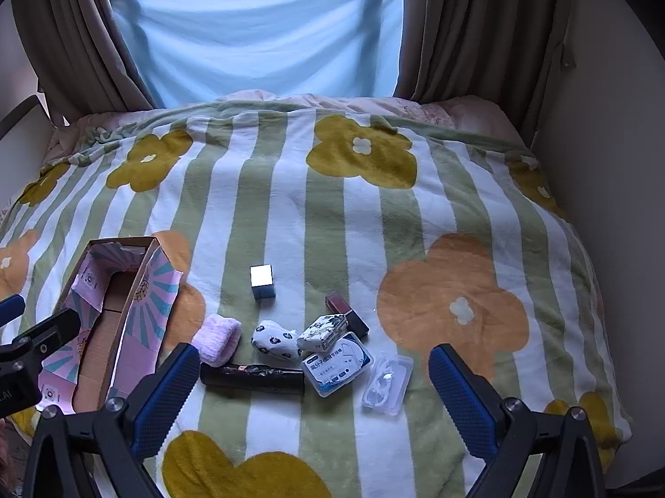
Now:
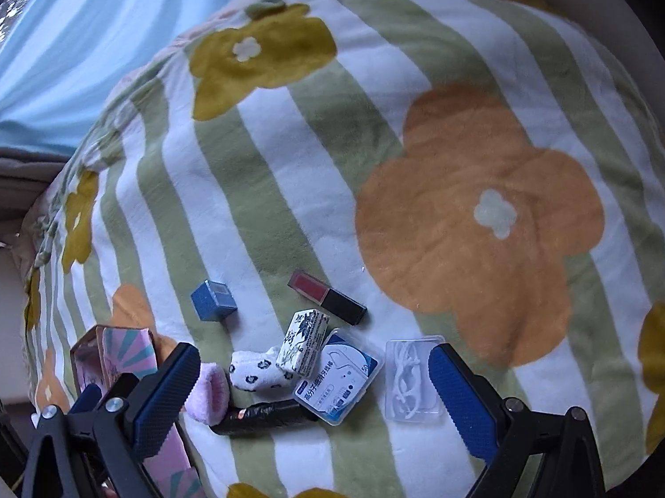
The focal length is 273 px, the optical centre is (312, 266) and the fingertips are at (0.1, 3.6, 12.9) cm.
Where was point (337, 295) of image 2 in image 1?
[355, 316]
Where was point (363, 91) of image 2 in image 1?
[420, 215]
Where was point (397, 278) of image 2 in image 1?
[393, 323]
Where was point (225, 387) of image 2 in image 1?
[235, 344]
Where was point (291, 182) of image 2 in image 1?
[354, 242]
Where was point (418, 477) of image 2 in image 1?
[372, 457]
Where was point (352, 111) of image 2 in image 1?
[409, 223]
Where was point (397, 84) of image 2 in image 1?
[439, 221]
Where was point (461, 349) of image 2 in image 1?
[421, 376]
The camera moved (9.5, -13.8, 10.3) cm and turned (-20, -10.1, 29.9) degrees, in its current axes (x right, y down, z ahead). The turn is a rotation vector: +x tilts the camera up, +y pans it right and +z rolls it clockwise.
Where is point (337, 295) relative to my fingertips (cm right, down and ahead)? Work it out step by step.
Match in image 1: (355, 316)
Lens distortion: small
Without the rotation = (355, 316) rotated by (20, 10.1, -29.9) degrees = (401, 181)
Shift in y = 181 - 295 = -114 px
Pixels from centre = 181 - 266 = -85 px
Depth = (focal length * move down - pixels from centre * move ahead) / shift = (273 * (-13.8) - (-85) * 10.3) / (-114) = (-3767.4 - (-875.5)) / (-114) = -2891.9 / (-114) = 25.4 cm
Right of the camera = (x - centre x) * depth / focal length = (337 - 312) * 25.4 / 273 = 2.3 cm
Down from the camera = (y - centre y) * depth / focal length = (295 - 266) * 25.4 / 273 = 2.7 cm
From the fingertips = (right, down, depth) - fingertips = (2.3, 2.7, 25.4) - (0.1, 3.6, 12.9) = (2.2, -0.9, 12.5) cm
Would closing now pinch that exact spot? no
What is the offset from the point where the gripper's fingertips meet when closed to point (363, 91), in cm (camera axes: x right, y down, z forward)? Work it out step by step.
Match in image 1: (420, 215)
Lens distortion: too large to triangulate
Depth by eye ≈ 23.2 cm
Right of the camera ≈ 5.2 cm
Down from the camera ≈ -17.9 cm
From the fingertips = (right, down, depth) - fingertips = (5.2, -17.9, 23.2) - (0.1, 3.6, 12.9) = (5.1, -21.5, 10.3) cm
Would closing now pinch that exact spot? no
